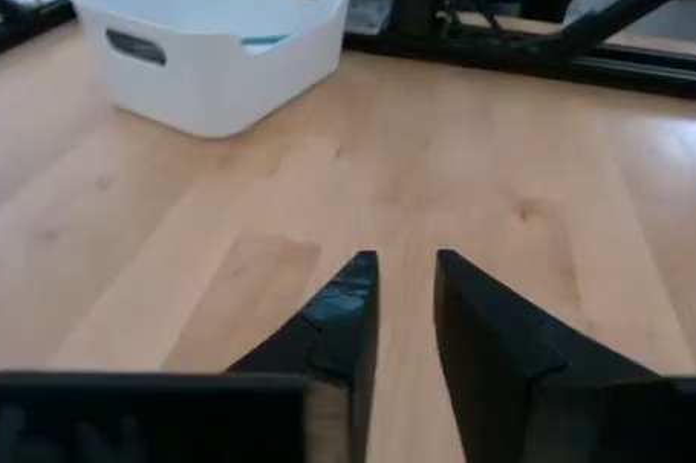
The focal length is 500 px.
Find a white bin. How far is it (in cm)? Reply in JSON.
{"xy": [230, 66], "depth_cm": 32.7}
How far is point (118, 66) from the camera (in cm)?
35.4
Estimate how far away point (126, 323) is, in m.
0.23
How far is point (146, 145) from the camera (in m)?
0.35
